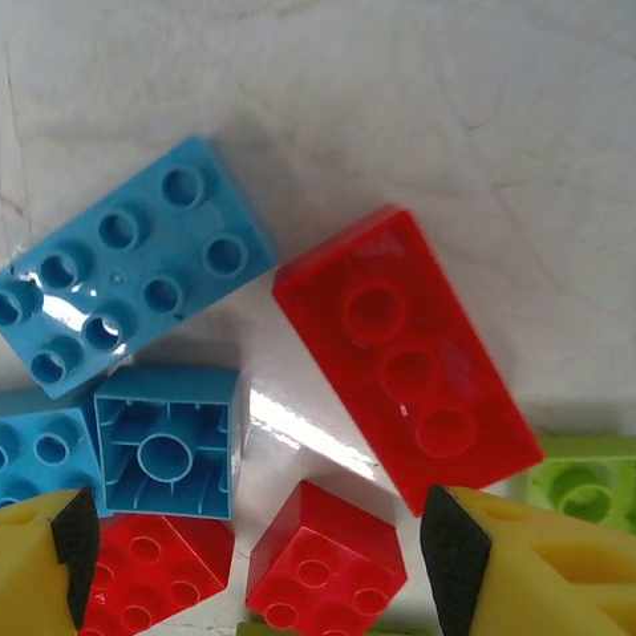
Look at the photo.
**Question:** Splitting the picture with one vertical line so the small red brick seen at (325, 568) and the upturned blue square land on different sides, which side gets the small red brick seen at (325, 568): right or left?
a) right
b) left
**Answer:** a

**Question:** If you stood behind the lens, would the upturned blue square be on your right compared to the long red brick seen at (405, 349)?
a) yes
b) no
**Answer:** b

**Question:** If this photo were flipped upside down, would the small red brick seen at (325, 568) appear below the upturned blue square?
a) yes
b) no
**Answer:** b

